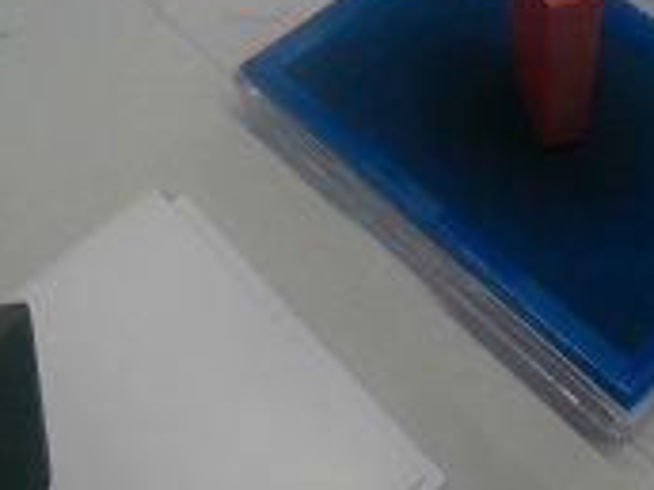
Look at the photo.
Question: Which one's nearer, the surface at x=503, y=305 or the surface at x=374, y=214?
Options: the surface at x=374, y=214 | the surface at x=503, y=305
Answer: the surface at x=503, y=305

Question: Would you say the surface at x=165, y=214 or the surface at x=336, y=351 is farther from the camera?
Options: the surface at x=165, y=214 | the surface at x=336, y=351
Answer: the surface at x=165, y=214

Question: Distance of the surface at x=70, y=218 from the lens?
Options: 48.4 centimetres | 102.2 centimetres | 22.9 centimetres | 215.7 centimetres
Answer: 22.9 centimetres

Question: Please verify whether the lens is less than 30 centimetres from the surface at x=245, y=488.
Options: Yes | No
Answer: Yes

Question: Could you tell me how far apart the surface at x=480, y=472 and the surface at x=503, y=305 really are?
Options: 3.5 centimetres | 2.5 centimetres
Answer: 3.5 centimetres

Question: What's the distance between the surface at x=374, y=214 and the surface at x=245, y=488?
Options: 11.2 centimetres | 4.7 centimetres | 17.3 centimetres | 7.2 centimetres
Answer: 7.2 centimetres

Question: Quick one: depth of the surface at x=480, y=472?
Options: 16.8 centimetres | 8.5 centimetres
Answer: 16.8 centimetres

